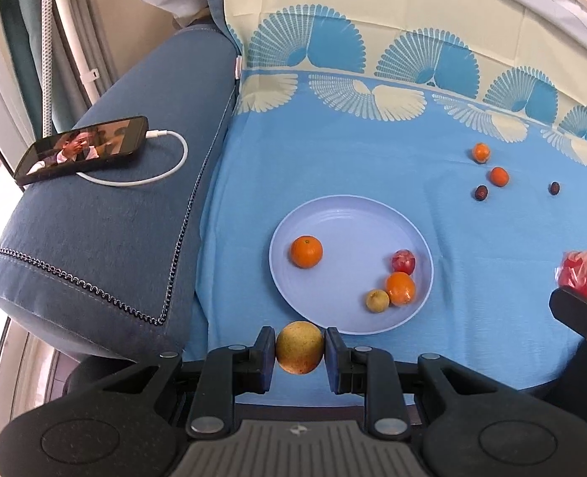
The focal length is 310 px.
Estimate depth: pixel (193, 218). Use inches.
about 15.1 inches
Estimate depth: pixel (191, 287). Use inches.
about 13.1 inches
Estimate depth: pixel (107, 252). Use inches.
about 9.3 inches
